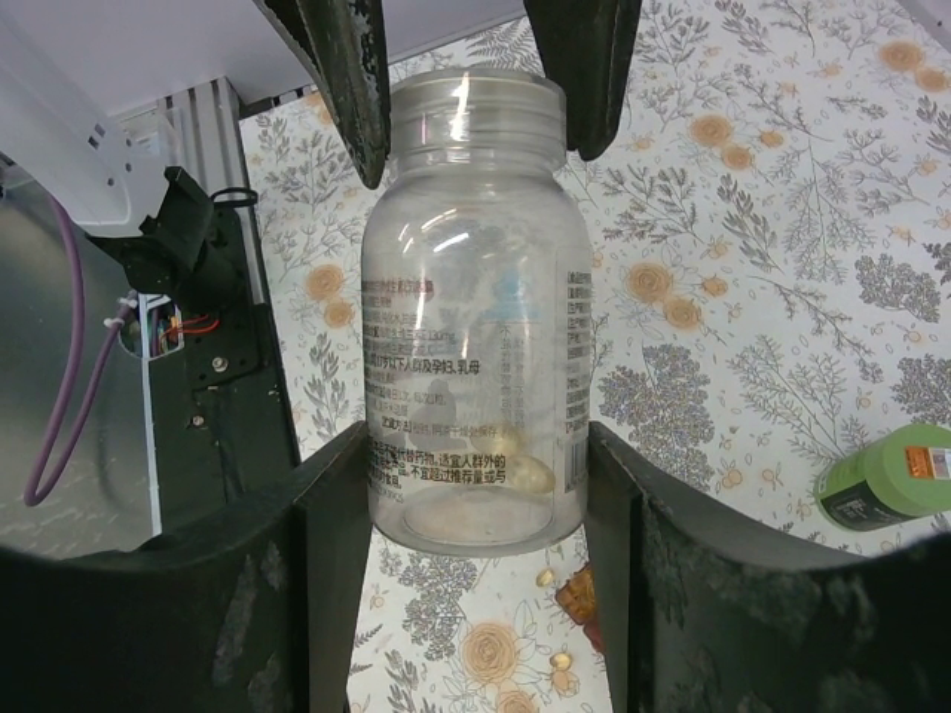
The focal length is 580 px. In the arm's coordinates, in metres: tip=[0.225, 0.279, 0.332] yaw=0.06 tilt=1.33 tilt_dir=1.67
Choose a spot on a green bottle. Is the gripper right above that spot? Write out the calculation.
Green bottle: pixel (896, 482)
Going straight down, the gripper lands at: (474, 438)
Offset right in the image ~ 0.208 m
Offset up in the image ~ 0.034 m, ignoring height (the point only appears below the landing spot because of the viewpoint)
Image right, in the arm's axes = (cos(yaw), sin(yaw)) = (cos(0.06), sin(0.06)) = (0.998, 0.060)
Image up, in the arm's axes = (-sin(yaw), cos(yaw)) = (-0.060, 0.998)
Move = offset right * image right + offset up * image up = 0.208 * (0.998, 0.060) + 0.034 * (-0.060, 0.998) = (0.206, 0.046) m
Goal = tip + move = (0.225, 0.279) + (0.206, 0.046) = (0.431, 0.325) m
Distance to move = sqrt(0.206**2 + 0.046**2) = 0.211 m
Lined up (within 0.02 m)? 0.211 >= 0.02, so no
